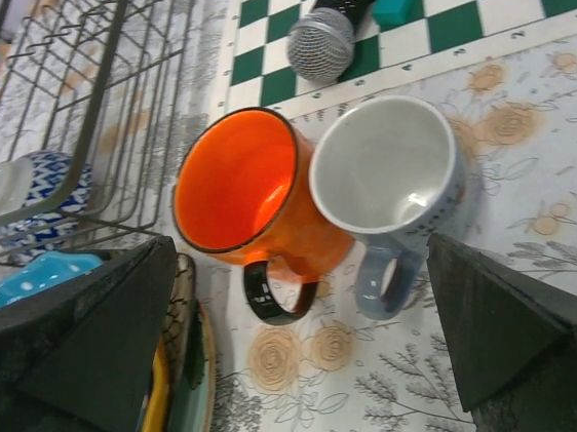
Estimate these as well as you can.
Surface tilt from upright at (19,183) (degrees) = 57
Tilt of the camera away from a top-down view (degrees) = 39
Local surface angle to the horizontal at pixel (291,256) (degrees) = 87
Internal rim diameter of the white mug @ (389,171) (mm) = 63
